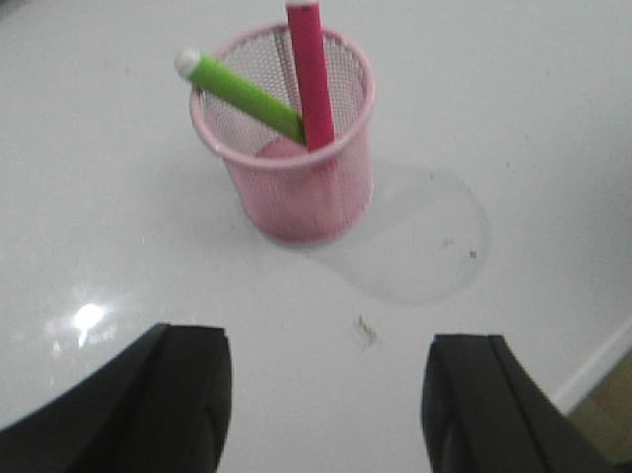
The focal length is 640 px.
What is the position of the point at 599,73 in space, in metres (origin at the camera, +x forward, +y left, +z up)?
(0.403, -0.180, 0.103)

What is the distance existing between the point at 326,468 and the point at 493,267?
14.1 centimetres

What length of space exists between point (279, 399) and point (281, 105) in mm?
155

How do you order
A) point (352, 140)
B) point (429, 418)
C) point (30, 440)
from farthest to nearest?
point (352, 140) → point (429, 418) → point (30, 440)

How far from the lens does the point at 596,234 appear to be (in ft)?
1.177

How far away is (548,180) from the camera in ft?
1.234

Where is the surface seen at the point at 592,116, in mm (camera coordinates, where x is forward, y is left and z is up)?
(391, -169, 73)

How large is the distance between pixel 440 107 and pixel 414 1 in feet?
0.301

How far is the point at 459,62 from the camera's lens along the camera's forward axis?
1.379ft

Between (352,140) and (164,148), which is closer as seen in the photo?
(352,140)

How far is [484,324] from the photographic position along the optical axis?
345 mm

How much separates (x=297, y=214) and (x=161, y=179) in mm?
112

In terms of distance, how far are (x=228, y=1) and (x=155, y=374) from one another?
1.369ft

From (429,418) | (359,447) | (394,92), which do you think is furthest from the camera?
(394,92)

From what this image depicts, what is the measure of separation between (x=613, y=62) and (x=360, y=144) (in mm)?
199

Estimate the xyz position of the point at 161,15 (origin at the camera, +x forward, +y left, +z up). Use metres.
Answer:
(0.471, 0.112, 0.162)

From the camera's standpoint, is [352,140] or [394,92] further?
[394,92]

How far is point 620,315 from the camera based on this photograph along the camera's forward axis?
338mm

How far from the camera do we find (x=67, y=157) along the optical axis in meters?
0.427

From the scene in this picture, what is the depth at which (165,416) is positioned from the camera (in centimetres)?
9.0

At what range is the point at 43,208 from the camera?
0.412 meters

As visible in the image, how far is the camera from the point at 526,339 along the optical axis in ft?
1.113

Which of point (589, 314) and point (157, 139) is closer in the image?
point (589, 314)
